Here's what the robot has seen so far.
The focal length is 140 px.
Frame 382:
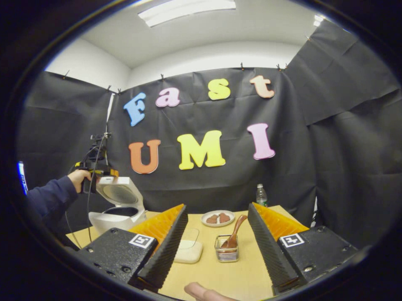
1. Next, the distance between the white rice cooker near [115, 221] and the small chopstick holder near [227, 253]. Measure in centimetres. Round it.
approx. 41 cm
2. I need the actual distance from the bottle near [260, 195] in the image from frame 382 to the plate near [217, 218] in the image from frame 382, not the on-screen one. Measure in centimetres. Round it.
approx. 31 cm
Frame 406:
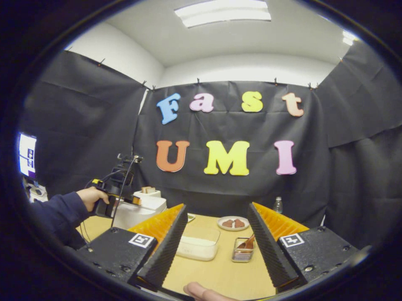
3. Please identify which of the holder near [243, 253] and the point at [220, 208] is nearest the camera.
the holder near [243, 253]
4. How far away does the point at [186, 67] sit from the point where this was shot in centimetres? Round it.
approx. 187 cm
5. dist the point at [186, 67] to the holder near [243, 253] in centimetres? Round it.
approx. 257 cm
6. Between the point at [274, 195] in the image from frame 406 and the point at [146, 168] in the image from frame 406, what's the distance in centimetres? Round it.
approx. 113 cm
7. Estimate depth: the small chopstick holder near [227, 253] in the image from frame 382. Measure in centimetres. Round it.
approx. 30 cm
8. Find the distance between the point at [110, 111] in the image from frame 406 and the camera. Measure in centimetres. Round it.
approx. 99 cm
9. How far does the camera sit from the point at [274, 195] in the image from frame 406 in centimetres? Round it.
approx. 87 cm
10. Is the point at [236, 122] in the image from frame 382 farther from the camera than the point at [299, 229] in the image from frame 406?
yes
